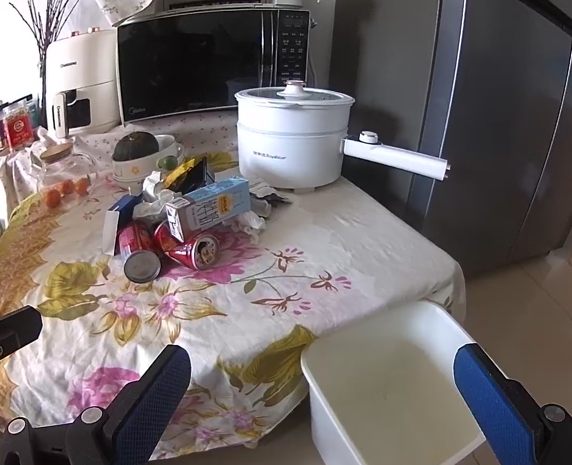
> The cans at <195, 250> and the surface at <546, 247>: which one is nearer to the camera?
cans at <195, 250>
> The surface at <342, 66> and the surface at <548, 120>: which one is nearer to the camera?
surface at <548, 120>
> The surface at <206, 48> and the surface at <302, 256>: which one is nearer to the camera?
surface at <302, 256>
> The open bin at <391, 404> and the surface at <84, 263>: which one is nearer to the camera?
surface at <84, 263>
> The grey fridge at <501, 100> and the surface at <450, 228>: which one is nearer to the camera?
grey fridge at <501, 100>
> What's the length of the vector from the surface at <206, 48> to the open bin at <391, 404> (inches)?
32.7
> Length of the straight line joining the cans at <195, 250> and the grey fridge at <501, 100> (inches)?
24.9
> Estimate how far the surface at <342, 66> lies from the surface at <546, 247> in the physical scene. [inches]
37.9
